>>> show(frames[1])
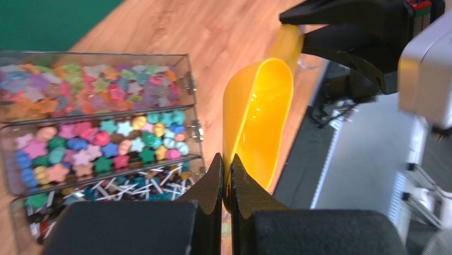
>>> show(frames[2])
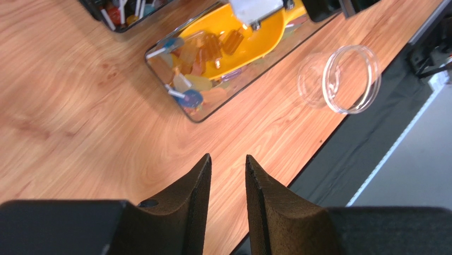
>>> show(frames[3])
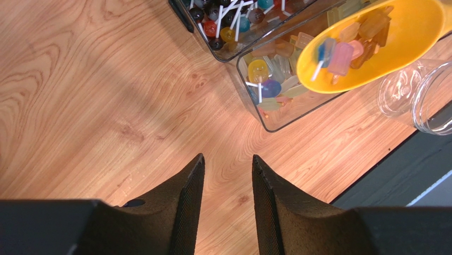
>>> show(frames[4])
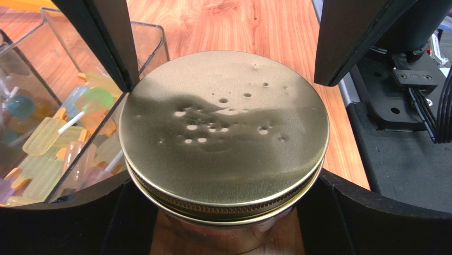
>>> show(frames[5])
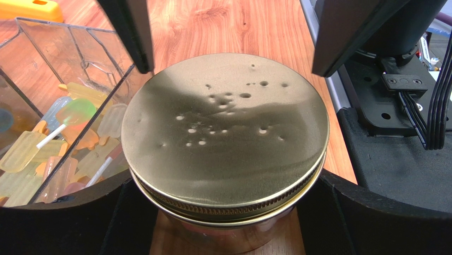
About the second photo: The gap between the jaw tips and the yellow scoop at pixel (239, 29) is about 15 centimetres.
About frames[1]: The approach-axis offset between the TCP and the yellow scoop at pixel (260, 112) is 6 centimetres.
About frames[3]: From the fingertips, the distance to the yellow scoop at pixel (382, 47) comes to 18 centimetres.
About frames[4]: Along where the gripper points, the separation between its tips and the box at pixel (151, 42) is 5 centimetres.
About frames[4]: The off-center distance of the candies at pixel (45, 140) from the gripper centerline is 12 centimetres to the left.
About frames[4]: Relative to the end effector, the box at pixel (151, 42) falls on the left.
